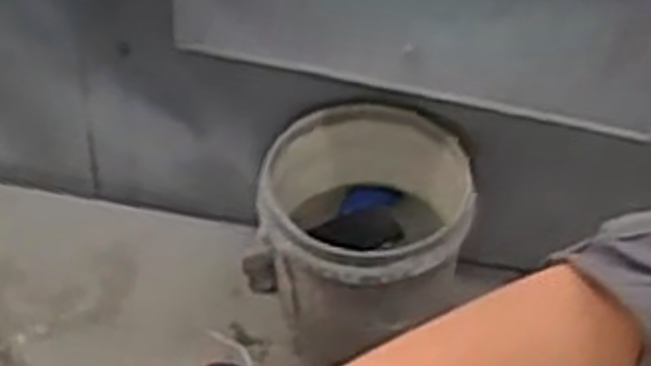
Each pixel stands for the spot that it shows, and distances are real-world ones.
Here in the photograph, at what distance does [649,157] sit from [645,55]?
364 mm

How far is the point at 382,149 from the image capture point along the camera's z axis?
1.888 meters

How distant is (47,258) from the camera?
206.2 centimetres

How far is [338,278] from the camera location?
1699 millimetres

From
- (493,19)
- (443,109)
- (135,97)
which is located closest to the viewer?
(493,19)

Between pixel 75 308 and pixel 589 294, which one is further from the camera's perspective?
pixel 75 308

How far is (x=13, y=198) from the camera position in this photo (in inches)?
83.34

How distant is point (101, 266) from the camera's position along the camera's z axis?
207.0 centimetres

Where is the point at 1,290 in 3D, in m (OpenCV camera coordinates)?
(-0.481, 0.160, 2.026)

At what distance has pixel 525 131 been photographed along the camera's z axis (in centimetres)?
185.3

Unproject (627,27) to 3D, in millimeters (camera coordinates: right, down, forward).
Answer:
(368, -189, 1655)

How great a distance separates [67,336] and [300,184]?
0.405 meters

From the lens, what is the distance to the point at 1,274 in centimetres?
203.7

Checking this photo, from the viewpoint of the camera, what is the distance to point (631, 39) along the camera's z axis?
5.486 ft

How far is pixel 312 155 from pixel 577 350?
1.438 metres

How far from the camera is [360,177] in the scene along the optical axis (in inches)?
74.83

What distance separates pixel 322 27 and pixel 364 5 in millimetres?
72

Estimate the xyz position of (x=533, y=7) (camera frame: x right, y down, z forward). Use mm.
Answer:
(254, -214, 1663)

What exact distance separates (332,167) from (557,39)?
37.6 cm

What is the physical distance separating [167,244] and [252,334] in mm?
196

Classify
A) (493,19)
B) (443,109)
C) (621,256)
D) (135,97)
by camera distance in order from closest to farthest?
1. (621,256)
2. (493,19)
3. (443,109)
4. (135,97)

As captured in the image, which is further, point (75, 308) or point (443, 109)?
point (75, 308)

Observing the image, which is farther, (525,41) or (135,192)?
(135,192)
